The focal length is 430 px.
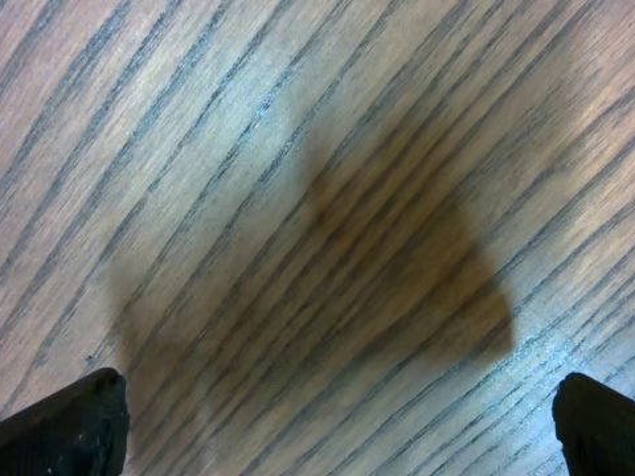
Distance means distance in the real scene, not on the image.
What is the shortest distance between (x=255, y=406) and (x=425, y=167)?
7.3 centimetres

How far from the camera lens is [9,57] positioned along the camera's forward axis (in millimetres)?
99

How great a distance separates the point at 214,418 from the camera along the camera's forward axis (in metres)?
0.11

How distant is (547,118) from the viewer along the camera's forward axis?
91 mm

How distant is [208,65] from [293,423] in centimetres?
8.9

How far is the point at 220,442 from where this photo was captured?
0.12 m

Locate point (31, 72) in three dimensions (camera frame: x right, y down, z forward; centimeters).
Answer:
(-6.3, -3.7, 9.9)

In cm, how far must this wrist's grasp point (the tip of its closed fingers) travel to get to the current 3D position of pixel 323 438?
2.6

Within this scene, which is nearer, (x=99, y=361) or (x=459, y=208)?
(x=459, y=208)

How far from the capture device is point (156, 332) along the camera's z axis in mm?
109

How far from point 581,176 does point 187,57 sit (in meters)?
0.09

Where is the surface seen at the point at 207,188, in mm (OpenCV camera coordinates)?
(-25, -11, 101)

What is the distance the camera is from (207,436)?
115 millimetres

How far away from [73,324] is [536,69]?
12.4 cm

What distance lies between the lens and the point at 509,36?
8.8 cm

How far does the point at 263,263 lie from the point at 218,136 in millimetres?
31

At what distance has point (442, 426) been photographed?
0.11 m

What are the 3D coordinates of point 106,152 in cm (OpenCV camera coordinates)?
(-4.8, -2.0, 10.2)

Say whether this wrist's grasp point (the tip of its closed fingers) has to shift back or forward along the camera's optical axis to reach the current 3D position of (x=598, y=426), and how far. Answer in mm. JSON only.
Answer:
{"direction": "back", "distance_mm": 17}

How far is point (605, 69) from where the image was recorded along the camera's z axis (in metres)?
0.09

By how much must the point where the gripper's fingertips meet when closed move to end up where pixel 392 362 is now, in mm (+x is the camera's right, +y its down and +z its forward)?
(11, -3, 11)

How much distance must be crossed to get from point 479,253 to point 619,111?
1.74 inches

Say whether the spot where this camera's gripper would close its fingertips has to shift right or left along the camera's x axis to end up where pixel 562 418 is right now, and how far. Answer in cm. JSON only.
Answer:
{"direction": "right", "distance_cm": 4.7}

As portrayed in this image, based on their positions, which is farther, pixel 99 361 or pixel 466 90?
pixel 99 361
